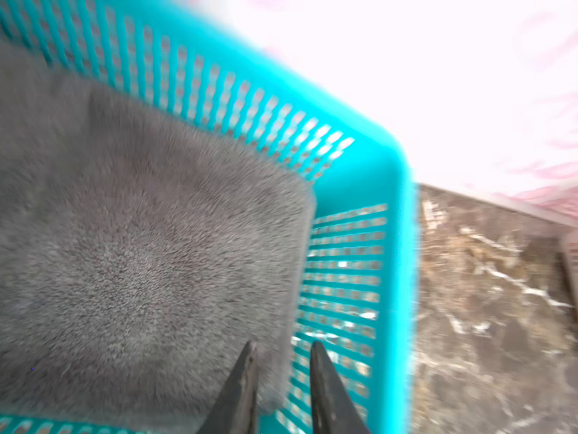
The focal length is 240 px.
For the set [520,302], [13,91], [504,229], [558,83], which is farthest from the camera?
[504,229]

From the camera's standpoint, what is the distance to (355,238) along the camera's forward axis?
196mm

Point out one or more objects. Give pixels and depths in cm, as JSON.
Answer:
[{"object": "teal basket", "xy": [399, 225], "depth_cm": 16.8}, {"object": "dark grey towel", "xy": [133, 244], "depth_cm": 16.9}]

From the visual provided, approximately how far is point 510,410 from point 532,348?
0.097 meters

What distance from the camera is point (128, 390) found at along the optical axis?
0.509 ft

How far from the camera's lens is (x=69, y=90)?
16.6 cm

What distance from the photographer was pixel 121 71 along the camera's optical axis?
0.553 feet

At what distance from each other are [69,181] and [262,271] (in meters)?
0.145

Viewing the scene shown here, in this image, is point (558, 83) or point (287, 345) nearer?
point (287, 345)

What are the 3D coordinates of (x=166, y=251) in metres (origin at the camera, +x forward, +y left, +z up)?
(0.178, 0.091, -0.024)

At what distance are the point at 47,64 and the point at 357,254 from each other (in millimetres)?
255

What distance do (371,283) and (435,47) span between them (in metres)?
0.187

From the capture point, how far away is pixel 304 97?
0.548ft

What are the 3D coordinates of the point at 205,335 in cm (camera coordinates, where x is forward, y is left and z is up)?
(17.6, 6.2, -8.1)

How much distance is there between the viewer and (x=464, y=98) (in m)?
0.251

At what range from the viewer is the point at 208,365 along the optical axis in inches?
6.79

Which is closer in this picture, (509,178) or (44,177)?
(44,177)

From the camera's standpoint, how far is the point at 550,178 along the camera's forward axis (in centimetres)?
39.5
